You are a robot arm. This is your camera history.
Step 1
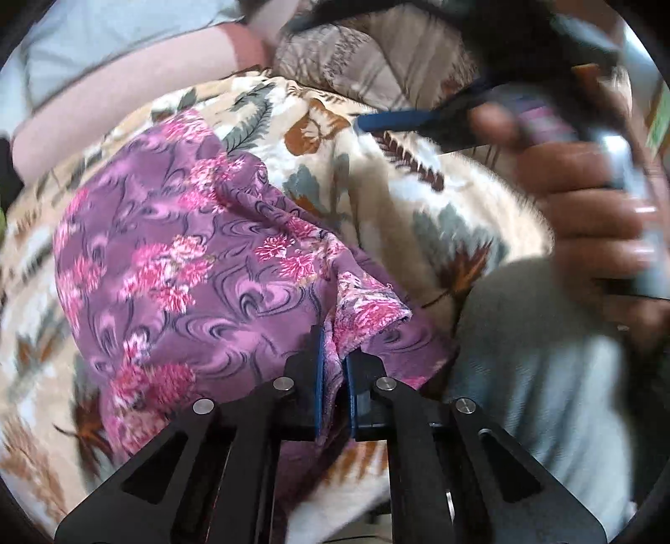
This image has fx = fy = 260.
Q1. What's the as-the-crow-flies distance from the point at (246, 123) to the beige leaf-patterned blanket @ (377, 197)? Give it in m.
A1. 0.260 meters

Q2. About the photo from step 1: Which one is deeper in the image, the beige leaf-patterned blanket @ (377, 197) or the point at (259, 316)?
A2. The beige leaf-patterned blanket @ (377, 197)

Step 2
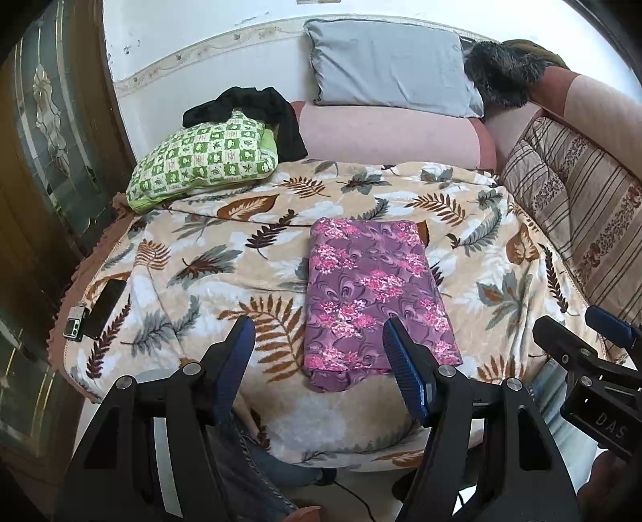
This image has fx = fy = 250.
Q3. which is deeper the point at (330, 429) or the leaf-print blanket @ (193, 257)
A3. The leaf-print blanket @ (193, 257)

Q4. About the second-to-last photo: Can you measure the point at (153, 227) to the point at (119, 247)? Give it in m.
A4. 0.029 meters

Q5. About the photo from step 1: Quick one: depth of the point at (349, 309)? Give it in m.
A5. 0.120 meters

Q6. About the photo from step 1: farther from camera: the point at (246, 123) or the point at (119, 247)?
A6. The point at (246, 123)

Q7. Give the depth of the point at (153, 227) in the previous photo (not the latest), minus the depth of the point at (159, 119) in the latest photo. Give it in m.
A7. -0.728 meters

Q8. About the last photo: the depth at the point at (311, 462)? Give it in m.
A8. 0.304 meters

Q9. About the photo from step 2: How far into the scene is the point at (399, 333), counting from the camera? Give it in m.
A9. 0.105 meters

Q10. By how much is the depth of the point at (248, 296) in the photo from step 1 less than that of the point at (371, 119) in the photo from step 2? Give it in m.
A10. 0.558 meters

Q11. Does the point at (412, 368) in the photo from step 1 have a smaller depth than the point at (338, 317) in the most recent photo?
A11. Yes

